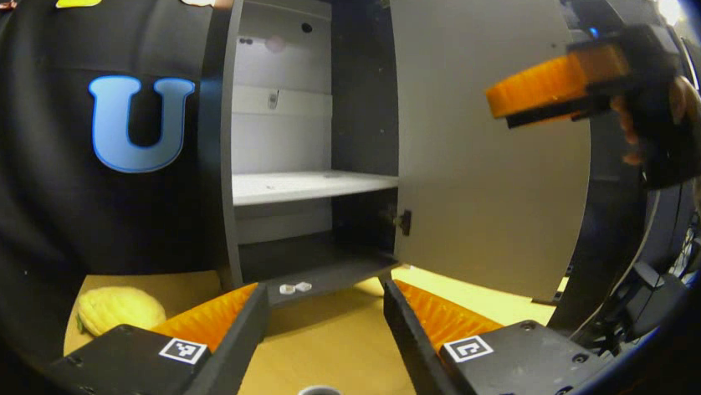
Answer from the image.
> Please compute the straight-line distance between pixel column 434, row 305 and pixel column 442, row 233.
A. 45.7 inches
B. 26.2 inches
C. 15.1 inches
C
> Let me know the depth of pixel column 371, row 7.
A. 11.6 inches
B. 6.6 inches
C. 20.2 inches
C
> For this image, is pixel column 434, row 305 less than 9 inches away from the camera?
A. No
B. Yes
B
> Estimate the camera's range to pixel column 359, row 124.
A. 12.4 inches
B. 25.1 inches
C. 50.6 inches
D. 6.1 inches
B
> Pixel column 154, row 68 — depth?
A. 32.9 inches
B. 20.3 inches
B
